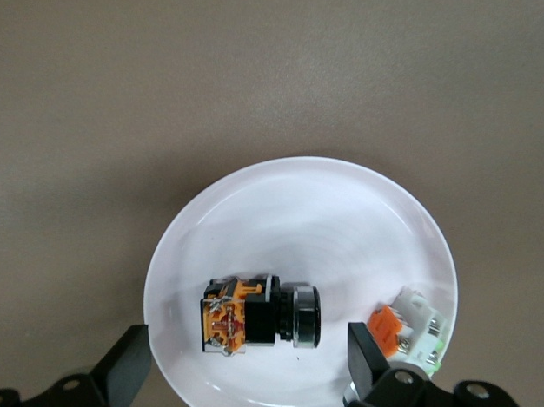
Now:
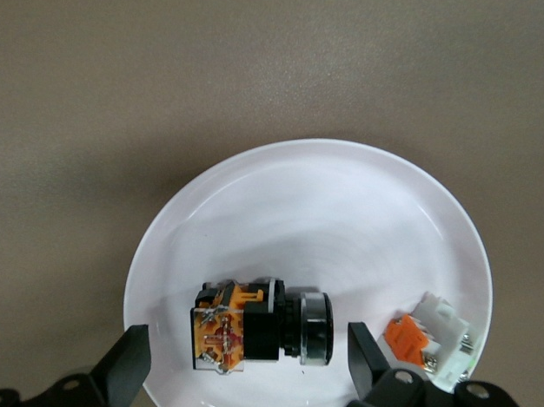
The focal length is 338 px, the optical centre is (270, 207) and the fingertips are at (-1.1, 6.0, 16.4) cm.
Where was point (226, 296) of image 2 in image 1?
[230, 289]
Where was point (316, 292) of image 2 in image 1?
[307, 286]
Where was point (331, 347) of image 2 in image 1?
[319, 332]
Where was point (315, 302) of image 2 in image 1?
[305, 294]
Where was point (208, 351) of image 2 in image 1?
[216, 335]
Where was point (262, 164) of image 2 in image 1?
[260, 177]
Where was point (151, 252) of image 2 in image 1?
[166, 254]
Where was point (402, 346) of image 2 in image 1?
[382, 332]
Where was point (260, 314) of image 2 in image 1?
[259, 303]
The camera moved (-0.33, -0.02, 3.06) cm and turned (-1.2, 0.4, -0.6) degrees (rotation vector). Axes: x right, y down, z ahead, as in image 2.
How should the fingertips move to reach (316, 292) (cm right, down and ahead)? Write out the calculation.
Same point in image 1: (307, 286)
Lens distortion: small
With the camera's turn undone = (307, 286) rotated by (1.2, -0.4, 0.6) degrees = (304, 279)
Parallax in y = 279 - 292 = -13 px
Pixels from centre = 279 - 207 = 72 px
Depth = (focal length * move down - pixels from centre * move ahead) / parallax = (338 * (-0.02) - 72 * 3.06) / (-13) = (-6.76 - 220.32) / (-13) = -227.08 / (-13) = 17.5 cm
Right of the camera = (x - centre x) * depth / focal length = (316 - 270) * 17.5 / 338 = 2.4 cm
Down from the camera = (y - centre y) * depth / focal length = (292 - 207) * 17.5 / 338 = 4.4 cm
From the fingertips = (right, down, depth) - fingertips = (2.4, 4.4, 17.5) - (-1.1, 6.0, 16.4) = (3.5, -1.6, 1.1) cm
Between the fingers? maybe
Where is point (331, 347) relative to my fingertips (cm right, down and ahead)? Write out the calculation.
Same point in image 1: (319, 332)
Lens distortion: small
With the camera's turn undone = (319, 332) rotated by (1.2, -0.4, 0.6) degrees = (315, 324)
Parallax in y = 324 - 347 = -23 px
Pixels from centre = 324 - 207 = 117 px
Depth = (focal length * move down - pixels from centre * move ahead) / parallax = (338 * (-0.02) - 117 * 3.06) / (-23) = (-6.76 - 358.02) / (-23) = -364.78 / (-23) = 15.9 cm
Right of the camera = (x - centre x) * depth / focal length = (331 - 270) * 15.9 / 338 = 2.9 cm
Down from the camera = (y - centre y) * depth / focal length = (347 - 207) * 15.9 / 338 = 6.6 cm
From the fingertips = (right, down, depth) - fingertips = (2.9, 6.6, 15.9) - (-1.1, 6.0, 16.4) = (4.0, 0.6, -0.5) cm
Between the fingers? maybe
